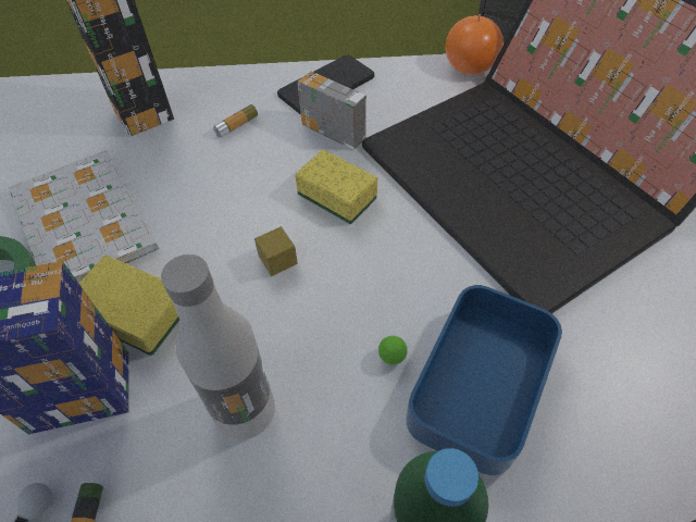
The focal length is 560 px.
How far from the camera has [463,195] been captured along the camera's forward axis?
692 mm

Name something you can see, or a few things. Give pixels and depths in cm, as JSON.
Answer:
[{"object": "sponge", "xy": [132, 303], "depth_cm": 58.0}, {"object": "bottle", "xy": [218, 351], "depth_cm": 40.6}, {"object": "battery", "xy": [235, 121], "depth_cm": 77.6}]

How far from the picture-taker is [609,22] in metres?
0.678

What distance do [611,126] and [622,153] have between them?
3.7 cm

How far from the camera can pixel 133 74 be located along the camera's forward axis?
72.3 cm

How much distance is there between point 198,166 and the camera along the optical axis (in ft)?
2.447

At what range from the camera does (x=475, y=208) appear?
0.679 meters

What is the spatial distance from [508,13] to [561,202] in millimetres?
1623

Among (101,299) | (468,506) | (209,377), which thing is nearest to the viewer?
(468,506)

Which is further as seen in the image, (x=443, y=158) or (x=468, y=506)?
(x=443, y=158)

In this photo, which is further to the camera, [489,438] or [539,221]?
[539,221]

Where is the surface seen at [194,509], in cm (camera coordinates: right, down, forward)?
(-13.5, 21.8, 49.4)

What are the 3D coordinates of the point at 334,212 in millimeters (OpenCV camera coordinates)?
(-17, -59, 687)

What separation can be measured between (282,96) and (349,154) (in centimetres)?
15.2

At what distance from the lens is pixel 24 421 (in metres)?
0.513

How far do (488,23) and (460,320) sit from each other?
45.7cm

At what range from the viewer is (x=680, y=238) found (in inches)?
26.05

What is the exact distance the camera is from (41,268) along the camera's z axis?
1.474 ft
